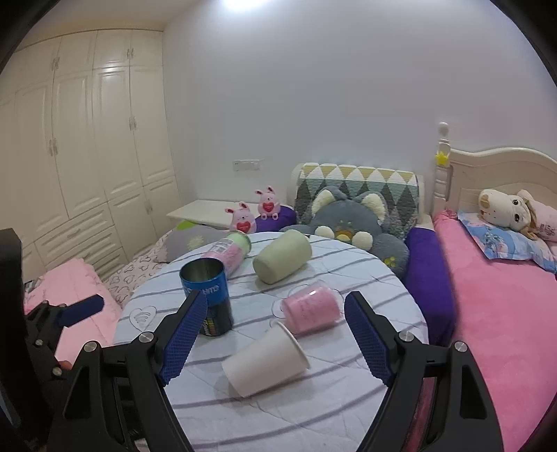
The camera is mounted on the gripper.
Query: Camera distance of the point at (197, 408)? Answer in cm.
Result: 18.2 centimeters
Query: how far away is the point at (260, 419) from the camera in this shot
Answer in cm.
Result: 17.2 centimeters
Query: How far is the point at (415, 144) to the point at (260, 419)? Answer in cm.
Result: 121.2 centimeters
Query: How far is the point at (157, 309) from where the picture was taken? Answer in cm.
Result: 33.7 centimeters
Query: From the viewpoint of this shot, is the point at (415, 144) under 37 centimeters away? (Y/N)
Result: N
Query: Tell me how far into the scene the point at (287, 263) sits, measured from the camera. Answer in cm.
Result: 38.7 centimeters
